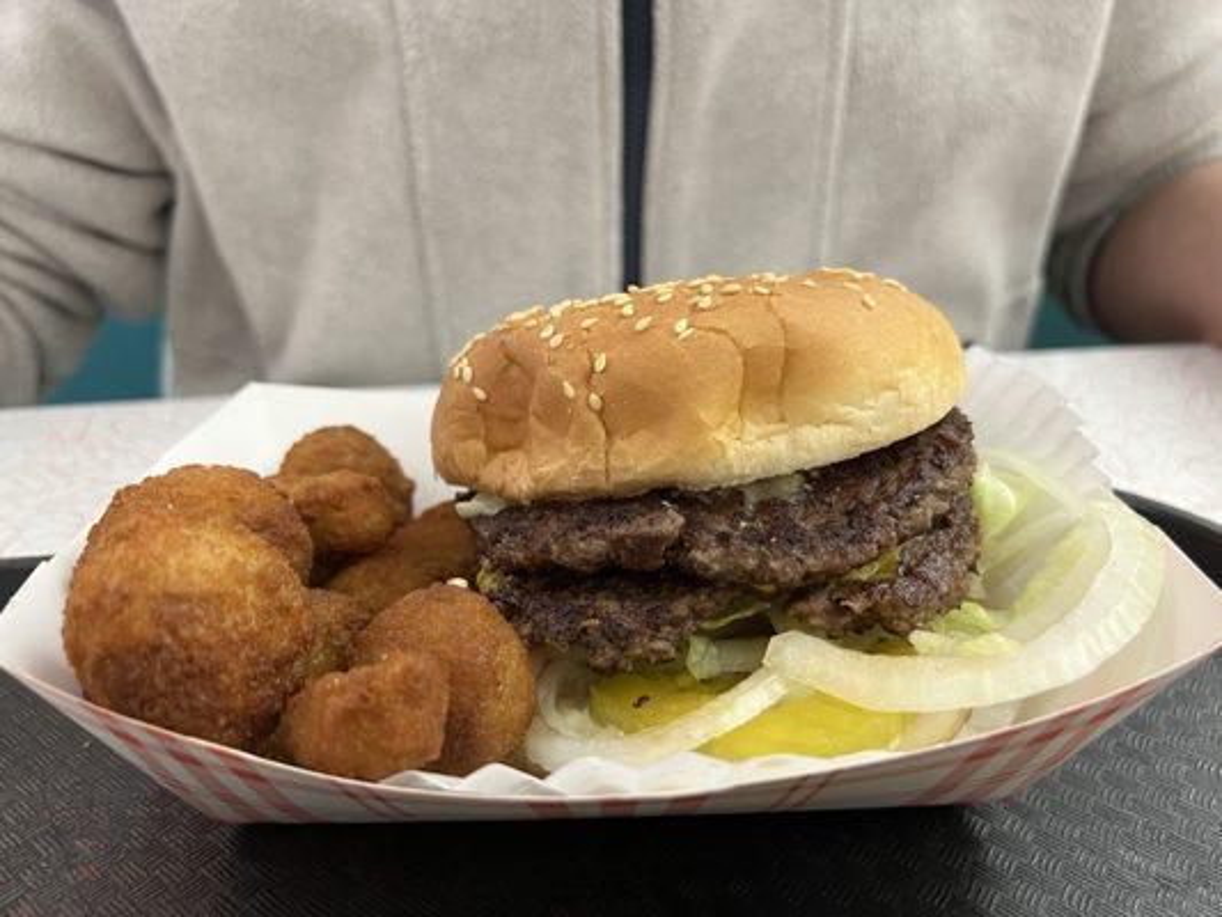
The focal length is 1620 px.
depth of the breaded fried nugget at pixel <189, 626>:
27.6 cm
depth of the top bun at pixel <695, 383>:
31.0 cm
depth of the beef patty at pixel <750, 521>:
31.5 cm
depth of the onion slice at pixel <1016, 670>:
29.9 cm
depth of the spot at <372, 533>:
35.2 cm
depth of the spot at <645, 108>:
47.0 cm
